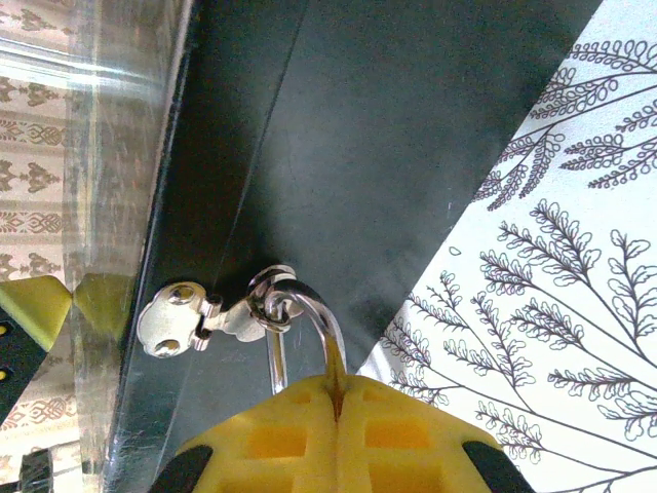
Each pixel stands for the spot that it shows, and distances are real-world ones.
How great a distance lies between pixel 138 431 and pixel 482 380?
9.7 cm

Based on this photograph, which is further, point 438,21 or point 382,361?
point 382,361

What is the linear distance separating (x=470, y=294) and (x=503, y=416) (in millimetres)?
34

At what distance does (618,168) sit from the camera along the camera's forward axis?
0.086m

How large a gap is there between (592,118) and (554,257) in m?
0.033

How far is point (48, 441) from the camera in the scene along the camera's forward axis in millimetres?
587

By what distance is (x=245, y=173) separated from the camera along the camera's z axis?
0.239ft

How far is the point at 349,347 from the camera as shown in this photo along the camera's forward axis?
139mm

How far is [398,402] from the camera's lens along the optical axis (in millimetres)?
77

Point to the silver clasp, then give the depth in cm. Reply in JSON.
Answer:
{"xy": [180, 319], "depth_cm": 8.6}

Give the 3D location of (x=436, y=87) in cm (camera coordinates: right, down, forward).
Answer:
(2.2, -3.3, 8.2)

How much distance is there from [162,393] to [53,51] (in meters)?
0.736

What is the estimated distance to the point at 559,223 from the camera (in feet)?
0.314

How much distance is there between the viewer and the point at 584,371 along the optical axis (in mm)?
92

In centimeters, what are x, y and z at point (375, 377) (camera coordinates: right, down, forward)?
(1.6, 4.8, 14.7)

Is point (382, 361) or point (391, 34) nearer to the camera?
point (391, 34)

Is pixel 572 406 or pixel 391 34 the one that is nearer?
pixel 391 34

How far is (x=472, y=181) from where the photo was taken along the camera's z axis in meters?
0.109
